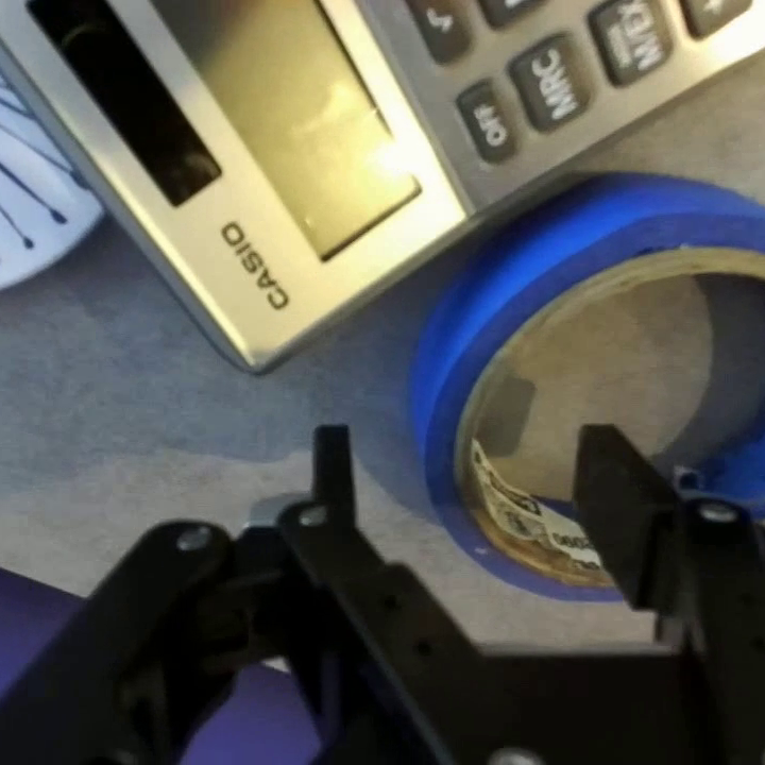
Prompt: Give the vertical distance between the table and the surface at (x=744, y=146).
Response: about 0 mm

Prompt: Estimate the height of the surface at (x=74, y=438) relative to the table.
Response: about 0 mm

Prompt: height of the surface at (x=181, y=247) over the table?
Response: about 24 mm

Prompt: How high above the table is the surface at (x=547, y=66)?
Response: about 17 mm

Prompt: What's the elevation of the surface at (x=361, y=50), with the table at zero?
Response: about 18 mm

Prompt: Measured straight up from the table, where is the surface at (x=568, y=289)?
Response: about 25 mm

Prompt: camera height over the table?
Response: about 149 mm

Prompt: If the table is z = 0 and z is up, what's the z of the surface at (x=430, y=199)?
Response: about 18 mm

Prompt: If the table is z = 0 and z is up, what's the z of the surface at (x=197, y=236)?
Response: about 23 mm

